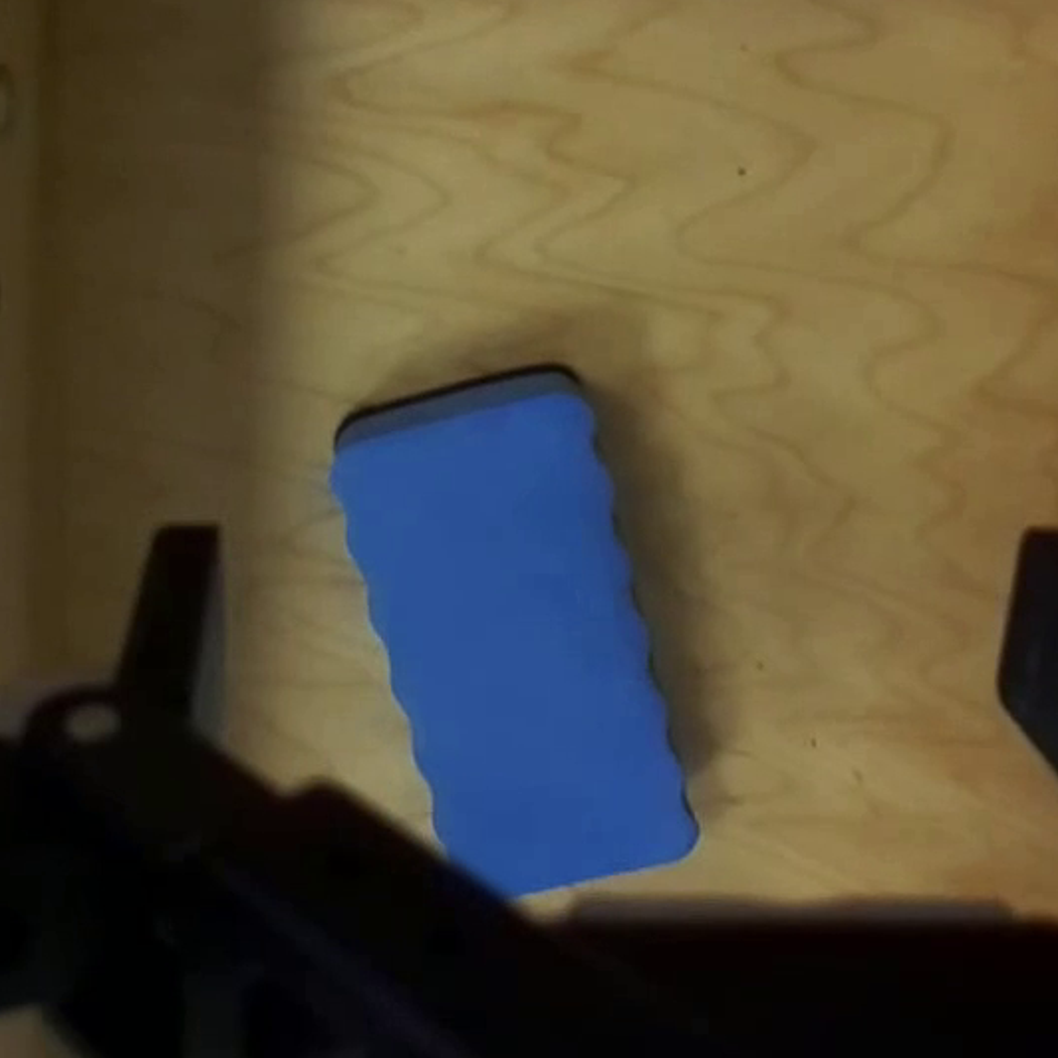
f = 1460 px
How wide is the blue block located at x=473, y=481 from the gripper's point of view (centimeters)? 5.4 centimeters
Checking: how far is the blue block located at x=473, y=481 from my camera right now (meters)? 0.304 meters
